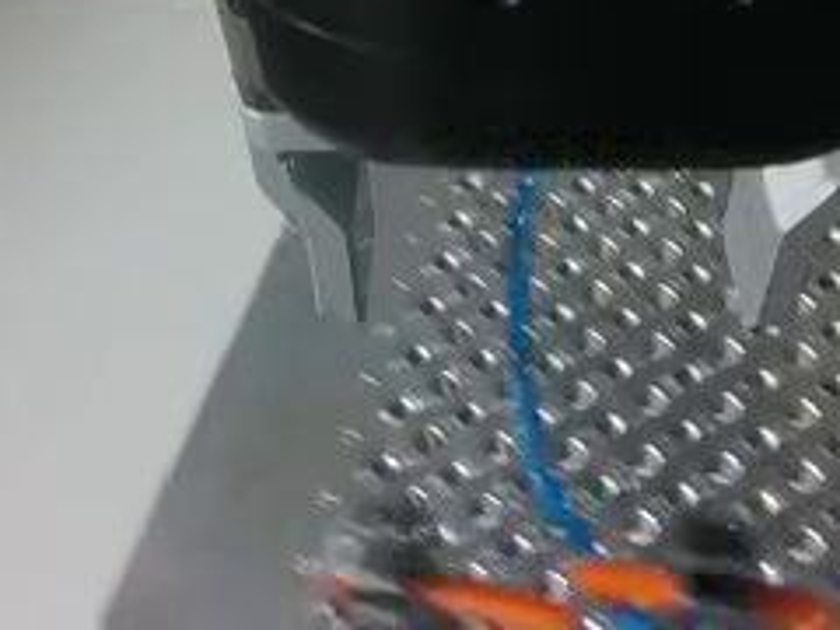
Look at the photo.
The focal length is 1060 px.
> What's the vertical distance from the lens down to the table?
It's 24.3 cm up.
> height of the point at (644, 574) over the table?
Its height is 0.0 cm.
